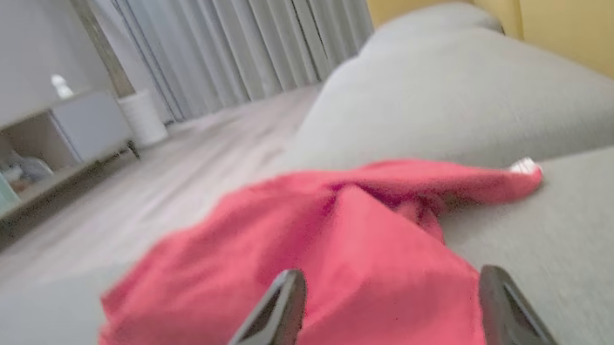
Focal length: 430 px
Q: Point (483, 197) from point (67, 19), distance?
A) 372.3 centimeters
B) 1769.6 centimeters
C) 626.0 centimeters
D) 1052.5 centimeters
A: A
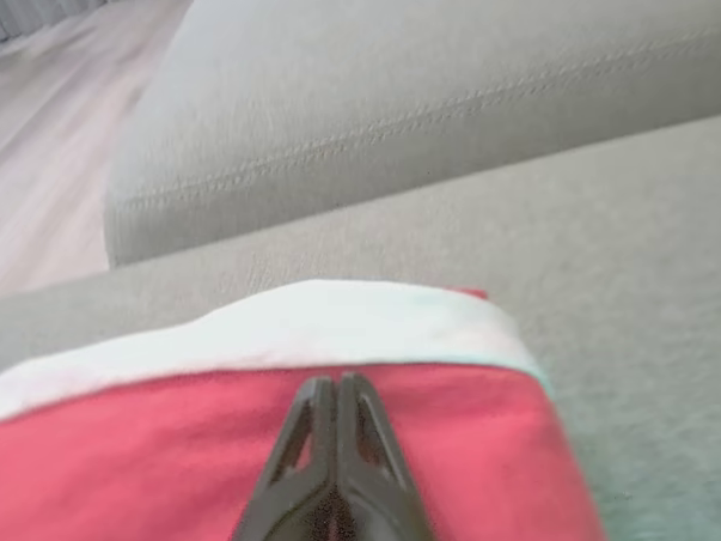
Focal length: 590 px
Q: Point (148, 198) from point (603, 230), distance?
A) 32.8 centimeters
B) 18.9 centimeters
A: A
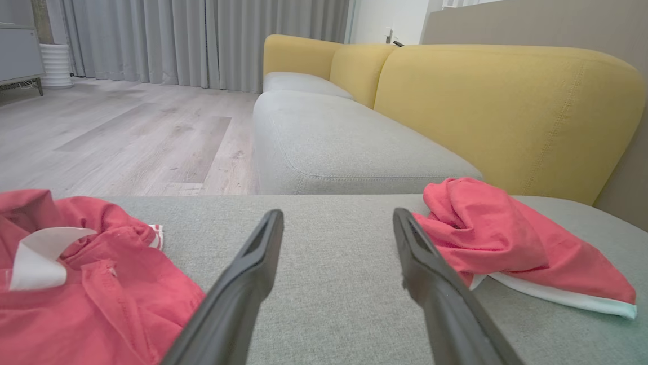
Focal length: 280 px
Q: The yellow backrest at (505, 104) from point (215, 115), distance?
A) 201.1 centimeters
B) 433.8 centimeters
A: A
